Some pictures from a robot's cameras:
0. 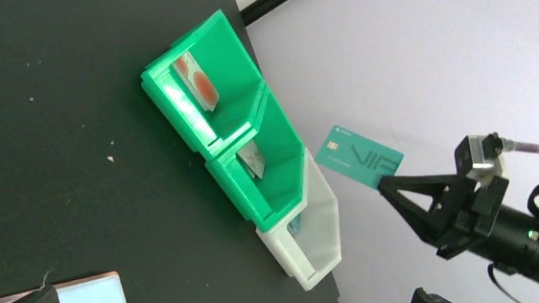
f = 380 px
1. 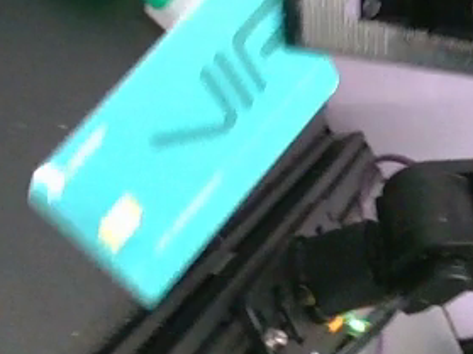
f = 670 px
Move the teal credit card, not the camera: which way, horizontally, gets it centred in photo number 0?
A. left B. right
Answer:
A. left
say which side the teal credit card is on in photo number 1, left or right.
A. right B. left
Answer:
B. left
